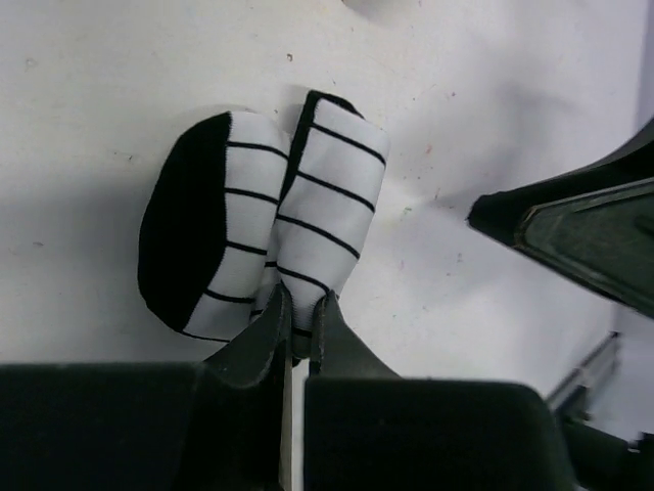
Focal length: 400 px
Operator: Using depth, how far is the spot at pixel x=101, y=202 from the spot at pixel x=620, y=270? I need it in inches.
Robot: roughly 6.5 inches
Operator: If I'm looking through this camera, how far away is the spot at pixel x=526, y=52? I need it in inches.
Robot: 11.9 inches from the camera.
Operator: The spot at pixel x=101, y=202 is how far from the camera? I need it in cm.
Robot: The spot at pixel x=101, y=202 sits about 12.1 centimetres away.
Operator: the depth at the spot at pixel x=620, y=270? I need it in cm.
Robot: It's about 12.9 centimetres away.
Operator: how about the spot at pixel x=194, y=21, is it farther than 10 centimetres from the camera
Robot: yes
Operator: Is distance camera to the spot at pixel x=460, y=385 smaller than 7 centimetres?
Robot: yes
